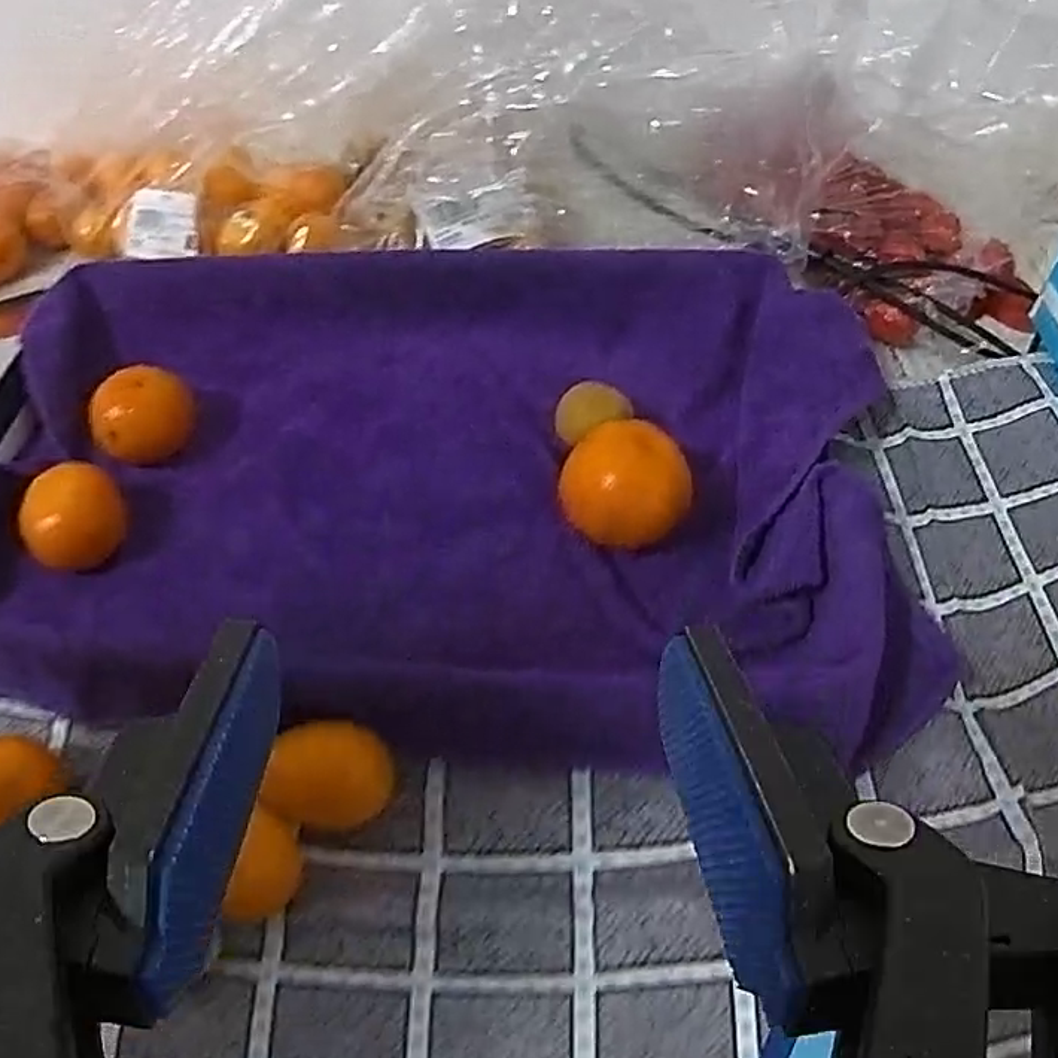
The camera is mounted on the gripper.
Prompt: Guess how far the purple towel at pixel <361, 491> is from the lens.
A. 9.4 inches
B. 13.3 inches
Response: B. 13.3 inches

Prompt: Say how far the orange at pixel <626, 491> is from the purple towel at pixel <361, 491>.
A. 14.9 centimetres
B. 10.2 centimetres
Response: B. 10.2 centimetres

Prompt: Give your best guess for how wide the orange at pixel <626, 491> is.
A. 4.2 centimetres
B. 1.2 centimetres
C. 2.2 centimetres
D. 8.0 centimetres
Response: A. 4.2 centimetres

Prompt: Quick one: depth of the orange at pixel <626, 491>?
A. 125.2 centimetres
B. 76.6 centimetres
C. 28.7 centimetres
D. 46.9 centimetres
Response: C. 28.7 centimetres

